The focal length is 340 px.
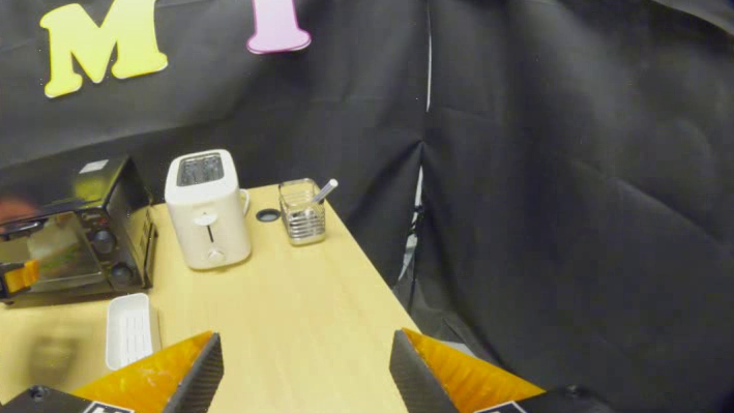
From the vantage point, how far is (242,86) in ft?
2.351

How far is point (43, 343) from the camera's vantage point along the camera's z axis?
26.2 centimetres

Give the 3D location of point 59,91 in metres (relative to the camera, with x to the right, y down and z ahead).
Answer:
(-0.734, -0.341, 0.501)

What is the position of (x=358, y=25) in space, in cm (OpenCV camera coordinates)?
(0.6, -54.5, 76.4)

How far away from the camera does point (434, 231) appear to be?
1.058 meters

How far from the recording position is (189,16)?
23.17 inches

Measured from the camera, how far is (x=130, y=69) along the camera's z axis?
580mm

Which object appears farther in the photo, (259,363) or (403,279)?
(403,279)

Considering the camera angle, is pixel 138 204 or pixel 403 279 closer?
pixel 138 204

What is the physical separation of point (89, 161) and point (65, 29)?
0.427 meters

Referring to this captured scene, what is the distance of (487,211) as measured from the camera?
2.720 ft

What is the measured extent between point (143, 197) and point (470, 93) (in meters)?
0.791

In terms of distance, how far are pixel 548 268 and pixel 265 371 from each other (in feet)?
2.115

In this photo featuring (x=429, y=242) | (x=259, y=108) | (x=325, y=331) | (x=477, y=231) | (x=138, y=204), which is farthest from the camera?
(x=429, y=242)

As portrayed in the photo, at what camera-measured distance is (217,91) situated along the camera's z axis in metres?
0.695

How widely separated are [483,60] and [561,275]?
22.84 inches

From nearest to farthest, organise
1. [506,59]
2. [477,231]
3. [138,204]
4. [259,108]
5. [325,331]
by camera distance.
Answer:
[325,331]
[138,204]
[506,59]
[259,108]
[477,231]

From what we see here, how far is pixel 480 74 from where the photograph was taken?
0.716 meters

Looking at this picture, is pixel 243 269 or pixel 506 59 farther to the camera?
pixel 506 59

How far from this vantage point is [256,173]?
82.3cm

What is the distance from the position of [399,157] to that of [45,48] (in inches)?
42.41

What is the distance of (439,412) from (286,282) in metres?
0.417

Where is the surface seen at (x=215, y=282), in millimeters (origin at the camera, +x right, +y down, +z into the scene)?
(-226, 133, 454)
